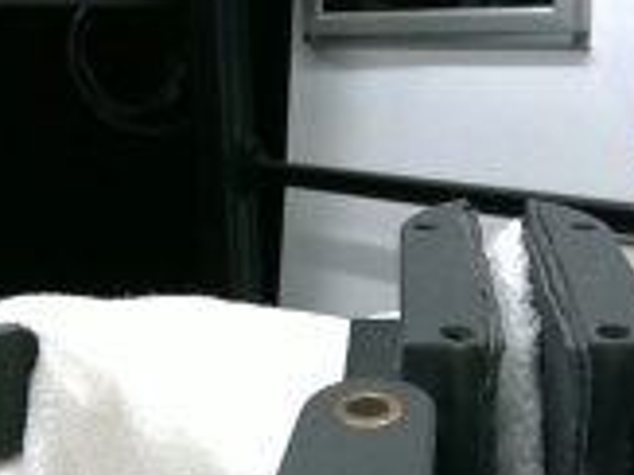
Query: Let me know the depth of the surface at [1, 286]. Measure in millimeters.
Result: Roughly 1518 millimeters.
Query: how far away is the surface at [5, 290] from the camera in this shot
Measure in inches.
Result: Roughly 59.8 inches.
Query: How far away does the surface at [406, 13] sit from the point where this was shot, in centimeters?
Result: Roughly 160.4 centimeters.
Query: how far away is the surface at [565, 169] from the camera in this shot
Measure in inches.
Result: Roughly 57.4 inches.
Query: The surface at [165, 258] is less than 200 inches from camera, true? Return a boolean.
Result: True
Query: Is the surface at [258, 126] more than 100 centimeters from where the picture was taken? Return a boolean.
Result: True
